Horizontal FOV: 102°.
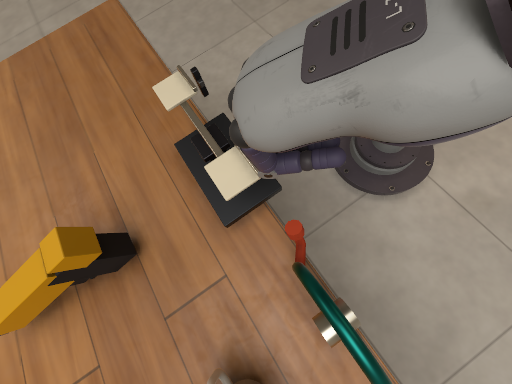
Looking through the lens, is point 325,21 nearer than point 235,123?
Yes

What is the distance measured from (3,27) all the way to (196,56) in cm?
231.6

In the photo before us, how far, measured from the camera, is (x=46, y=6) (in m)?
2.206

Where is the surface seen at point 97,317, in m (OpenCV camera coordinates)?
(-0.289, 0.229, 0.381)

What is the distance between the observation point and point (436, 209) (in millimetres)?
1092

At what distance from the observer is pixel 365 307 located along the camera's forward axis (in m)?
1.000

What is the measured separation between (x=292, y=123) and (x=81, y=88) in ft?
2.431

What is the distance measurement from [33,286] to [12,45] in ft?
10.386

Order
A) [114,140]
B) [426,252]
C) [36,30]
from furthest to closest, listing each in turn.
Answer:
1. [36,30]
2. [426,252]
3. [114,140]

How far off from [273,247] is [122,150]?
1.359 feet

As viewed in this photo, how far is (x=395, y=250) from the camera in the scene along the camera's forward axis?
3.473 ft

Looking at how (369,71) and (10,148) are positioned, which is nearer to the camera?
(369,71)

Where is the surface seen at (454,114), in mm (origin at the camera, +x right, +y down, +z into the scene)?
(60, -23, 63)

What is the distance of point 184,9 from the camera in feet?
6.180

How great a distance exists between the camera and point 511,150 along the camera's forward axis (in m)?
1.134

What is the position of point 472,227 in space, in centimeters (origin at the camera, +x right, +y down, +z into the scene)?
(108.1, 17.7, 104.5)

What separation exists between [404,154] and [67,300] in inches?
53.38

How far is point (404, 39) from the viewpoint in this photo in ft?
0.208

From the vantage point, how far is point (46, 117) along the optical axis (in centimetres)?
56.0

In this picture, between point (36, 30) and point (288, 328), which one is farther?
point (36, 30)

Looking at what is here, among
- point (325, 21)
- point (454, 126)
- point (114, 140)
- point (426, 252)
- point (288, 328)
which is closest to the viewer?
point (454, 126)

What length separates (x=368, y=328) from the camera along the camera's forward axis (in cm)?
97.3

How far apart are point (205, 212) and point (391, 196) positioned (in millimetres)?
1111
